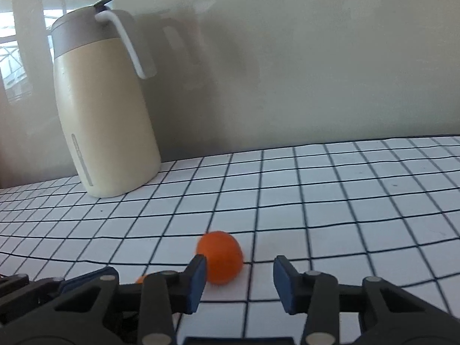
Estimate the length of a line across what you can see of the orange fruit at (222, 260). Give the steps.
True size ~ 3.8 cm
Opposite edges: (211, 232), (230, 280)
Size in pixels = sqrt((230 - 211)**2 + (280 - 232)**2) = 52 px
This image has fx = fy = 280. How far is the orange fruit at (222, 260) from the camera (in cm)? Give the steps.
Distance = focal length * true size / size in pixels = 280 * 3.8 / 52 = 20.5 cm
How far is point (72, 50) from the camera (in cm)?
27.7
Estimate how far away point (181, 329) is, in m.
0.173
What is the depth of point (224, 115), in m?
0.438
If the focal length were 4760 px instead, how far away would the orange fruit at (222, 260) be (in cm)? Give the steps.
Distance = focal length * true size / size in pixels = 4760 * 3.8 / 52 = 347.8 cm
